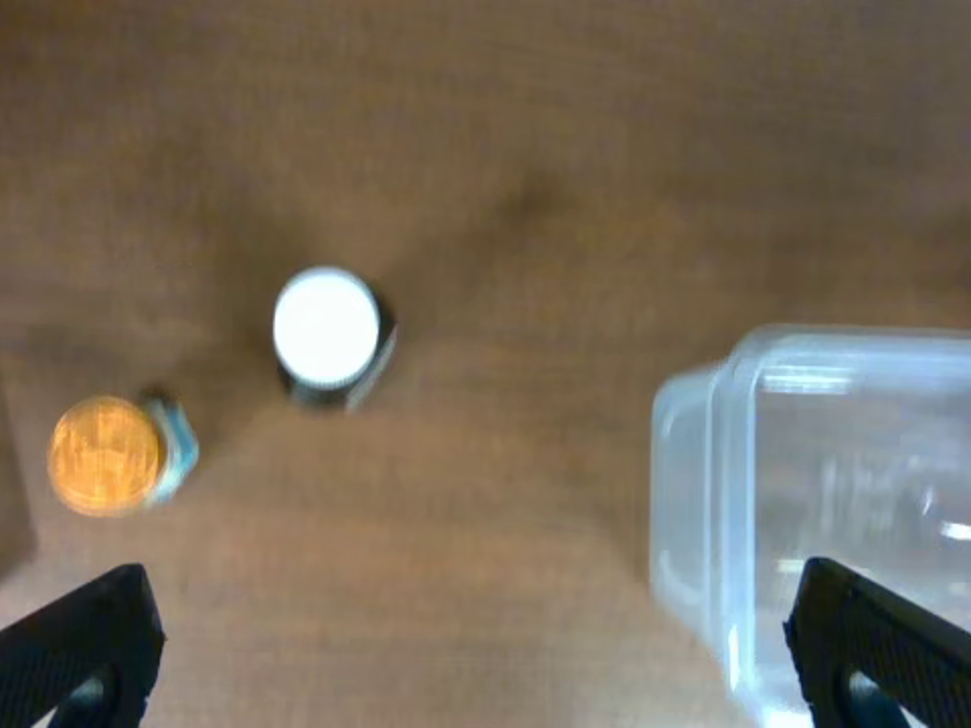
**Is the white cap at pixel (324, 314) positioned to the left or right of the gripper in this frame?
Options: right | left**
left

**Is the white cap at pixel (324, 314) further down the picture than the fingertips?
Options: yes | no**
no

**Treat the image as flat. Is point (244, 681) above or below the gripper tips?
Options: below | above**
below

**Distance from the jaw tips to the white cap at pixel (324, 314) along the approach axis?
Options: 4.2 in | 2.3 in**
4.2 in

